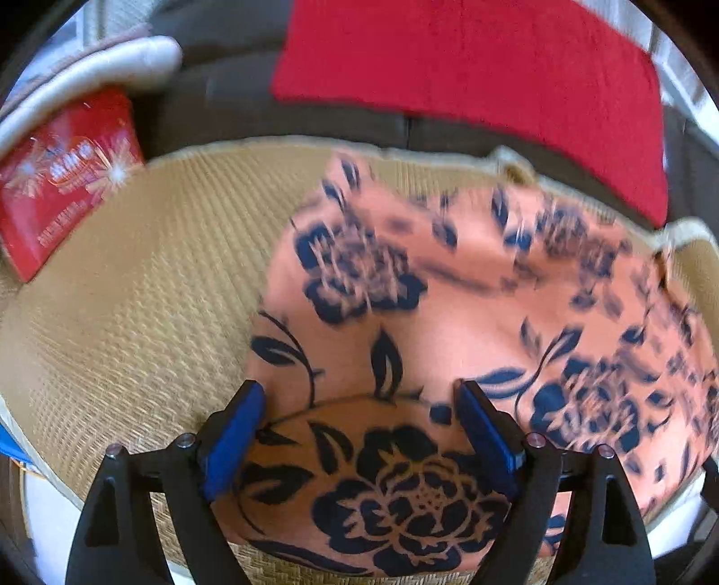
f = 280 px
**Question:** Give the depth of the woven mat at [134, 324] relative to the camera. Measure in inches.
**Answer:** ~6 in

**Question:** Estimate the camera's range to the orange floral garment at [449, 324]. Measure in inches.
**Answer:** ~6 in

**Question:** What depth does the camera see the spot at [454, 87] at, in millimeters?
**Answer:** ~335 mm

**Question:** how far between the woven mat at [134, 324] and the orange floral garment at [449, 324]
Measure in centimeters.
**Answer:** ~23 cm

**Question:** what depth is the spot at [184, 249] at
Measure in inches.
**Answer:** ~8 in

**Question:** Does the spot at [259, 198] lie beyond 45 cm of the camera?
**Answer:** No

